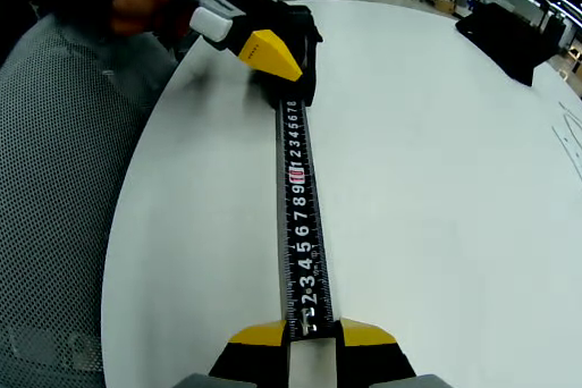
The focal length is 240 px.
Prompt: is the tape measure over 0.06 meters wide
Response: no

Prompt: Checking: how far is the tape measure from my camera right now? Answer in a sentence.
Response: Looking through the camera, the tape measure is about 0.127 meters away.

